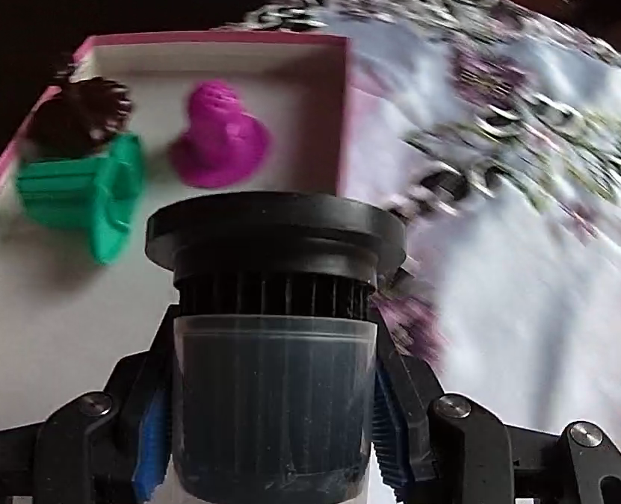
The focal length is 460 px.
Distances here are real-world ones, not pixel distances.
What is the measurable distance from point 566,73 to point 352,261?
0.316 metres

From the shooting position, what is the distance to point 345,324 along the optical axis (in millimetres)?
85

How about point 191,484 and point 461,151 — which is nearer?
point 191,484

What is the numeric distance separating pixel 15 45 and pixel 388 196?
353 mm

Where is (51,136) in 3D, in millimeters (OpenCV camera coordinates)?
(-140, -60, 216)

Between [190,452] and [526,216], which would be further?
[526,216]

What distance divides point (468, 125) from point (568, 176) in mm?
71

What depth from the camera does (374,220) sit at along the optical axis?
8.4 cm

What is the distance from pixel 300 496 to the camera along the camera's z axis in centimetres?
7.8

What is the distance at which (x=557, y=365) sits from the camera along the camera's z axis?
191 mm

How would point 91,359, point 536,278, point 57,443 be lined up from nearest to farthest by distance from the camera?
point 57,443 → point 91,359 → point 536,278

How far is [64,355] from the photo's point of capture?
18.6 centimetres

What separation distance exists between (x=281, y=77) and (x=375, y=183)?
0.319ft

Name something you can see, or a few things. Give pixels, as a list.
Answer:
- clear cup (270, 346)

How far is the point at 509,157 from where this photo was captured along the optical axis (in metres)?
0.250

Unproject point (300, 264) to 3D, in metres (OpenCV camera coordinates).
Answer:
(-0.002, 0.002, 0.083)

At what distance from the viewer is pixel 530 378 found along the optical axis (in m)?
0.188

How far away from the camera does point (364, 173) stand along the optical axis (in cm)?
24.7
